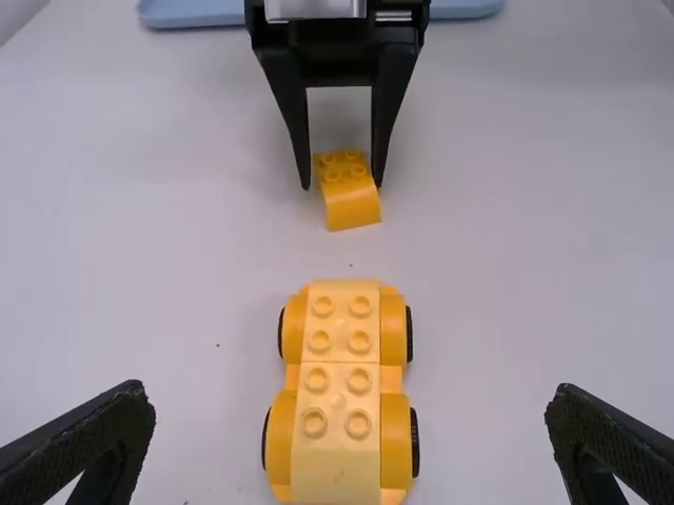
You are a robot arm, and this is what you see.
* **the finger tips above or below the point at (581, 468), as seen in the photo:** Above.
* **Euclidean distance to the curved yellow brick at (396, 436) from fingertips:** 6.6 cm.
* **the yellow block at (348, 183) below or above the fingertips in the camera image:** Above.
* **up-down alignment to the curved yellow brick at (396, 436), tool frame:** 5.3 cm down.
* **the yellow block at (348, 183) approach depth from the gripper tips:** 16.9 cm.
